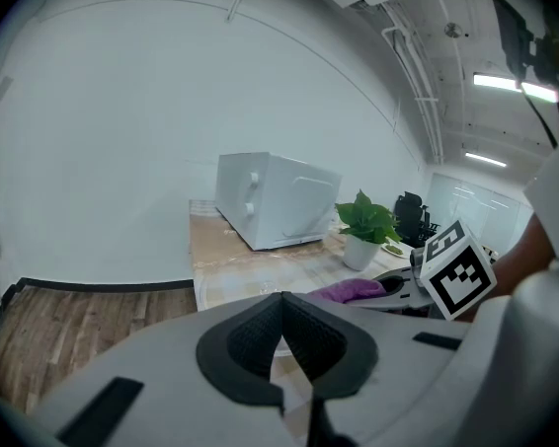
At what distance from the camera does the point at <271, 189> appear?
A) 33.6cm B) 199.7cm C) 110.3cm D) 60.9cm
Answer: A
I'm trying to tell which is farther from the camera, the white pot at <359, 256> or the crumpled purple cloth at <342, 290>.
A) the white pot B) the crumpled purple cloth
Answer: A
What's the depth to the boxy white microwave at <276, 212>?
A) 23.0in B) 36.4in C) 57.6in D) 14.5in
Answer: D
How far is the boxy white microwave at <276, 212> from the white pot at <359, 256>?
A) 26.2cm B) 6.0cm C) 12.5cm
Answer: A
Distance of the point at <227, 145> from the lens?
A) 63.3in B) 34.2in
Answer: B
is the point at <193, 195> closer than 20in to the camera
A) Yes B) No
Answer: B
